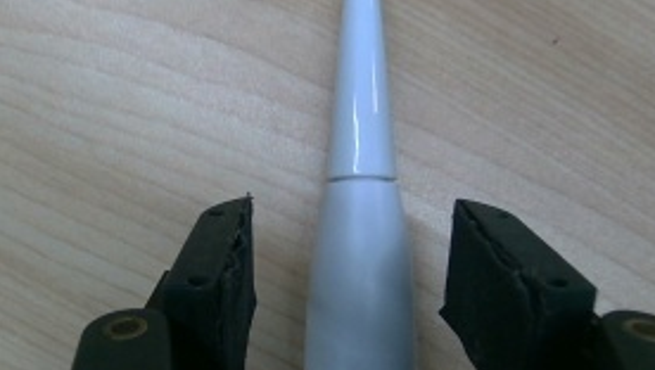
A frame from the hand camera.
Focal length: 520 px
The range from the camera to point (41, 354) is 12.3 centimetres.
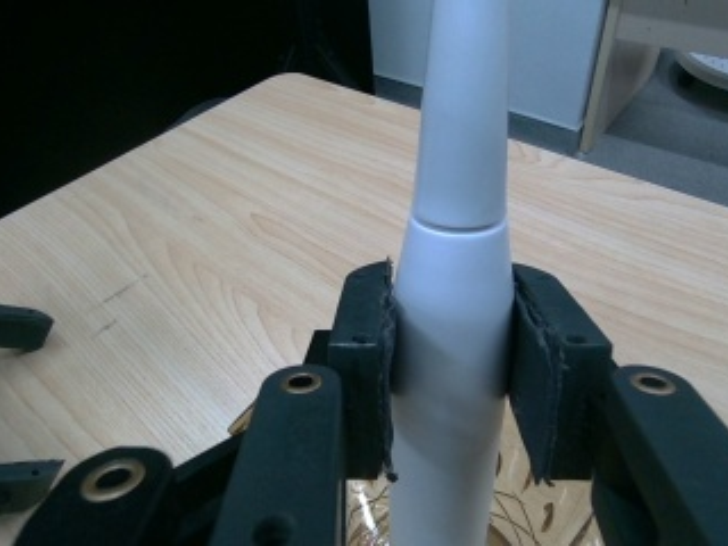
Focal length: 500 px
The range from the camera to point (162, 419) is 25.3 centimetres.
